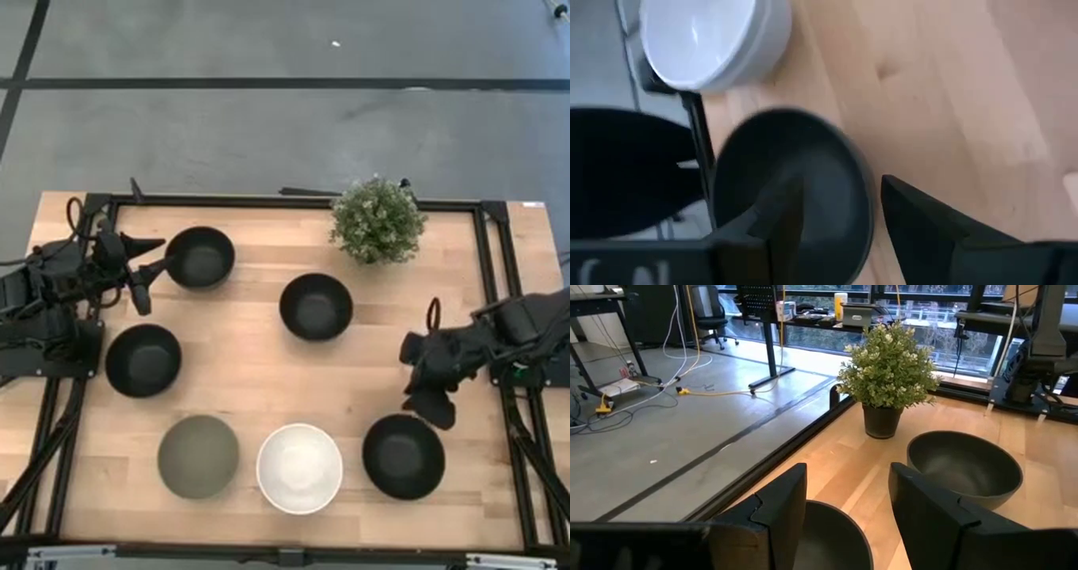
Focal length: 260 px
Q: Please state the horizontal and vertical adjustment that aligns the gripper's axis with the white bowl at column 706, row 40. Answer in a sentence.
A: To point right at the white bowl at column 706, row 40, I need to shift 0.134 m left and 0.062 m up.
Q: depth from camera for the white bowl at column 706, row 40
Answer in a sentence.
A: The distance between the camera and the white bowl at column 706, row 40 comes out to 0.268 m.
